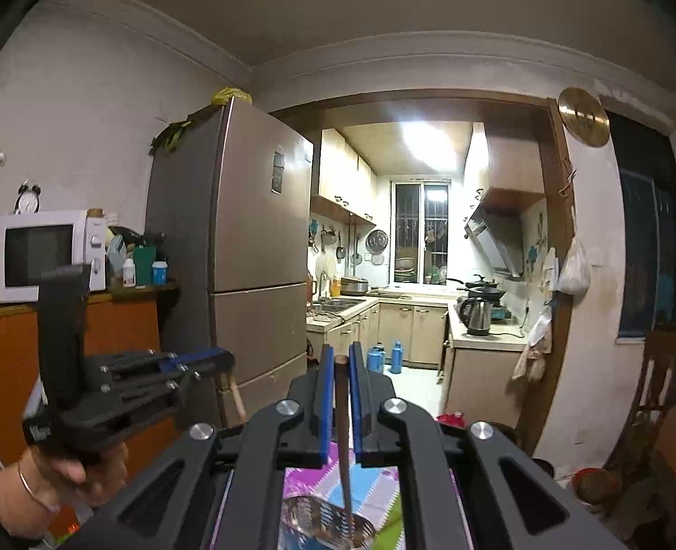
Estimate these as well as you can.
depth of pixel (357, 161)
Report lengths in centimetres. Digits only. 269.3
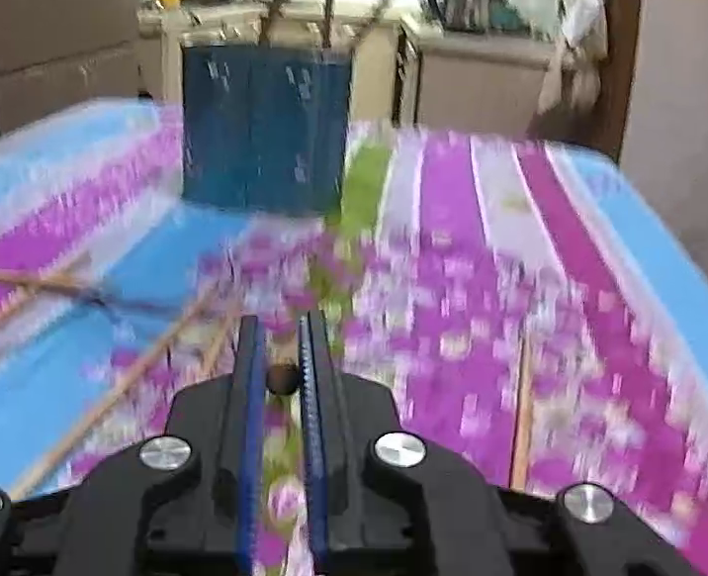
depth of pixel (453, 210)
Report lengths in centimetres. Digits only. 56.7
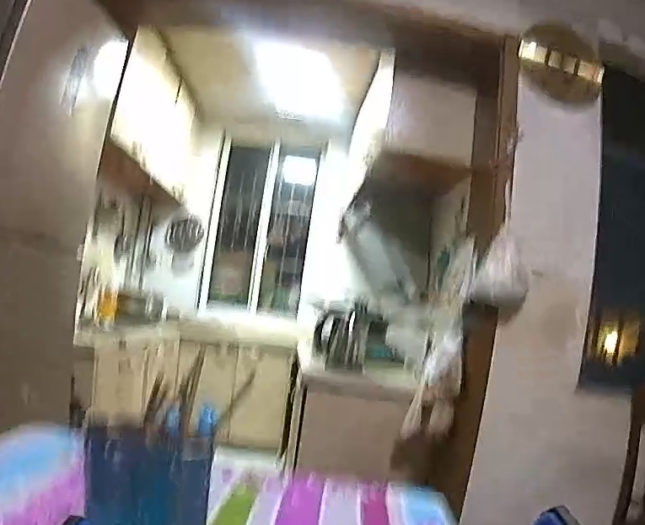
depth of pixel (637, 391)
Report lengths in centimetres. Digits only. 165.4
